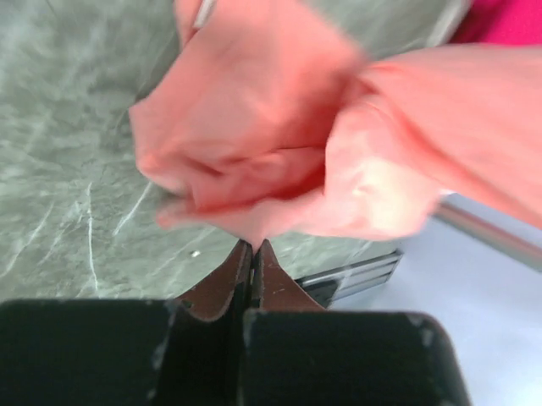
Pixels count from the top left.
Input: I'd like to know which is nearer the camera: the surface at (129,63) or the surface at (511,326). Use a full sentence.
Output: Weighing the surface at (129,63) against the surface at (511,326) for camera distance, the nearer is the surface at (129,63).
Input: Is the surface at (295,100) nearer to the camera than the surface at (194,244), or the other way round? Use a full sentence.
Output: From the camera's viewpoint, the closer of the surface at (194,244) and the surface at (295,100) is the surface at (295,100).
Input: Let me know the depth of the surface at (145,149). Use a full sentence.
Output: The surface at (145,149) is at a depth of 21.6 centimeters.
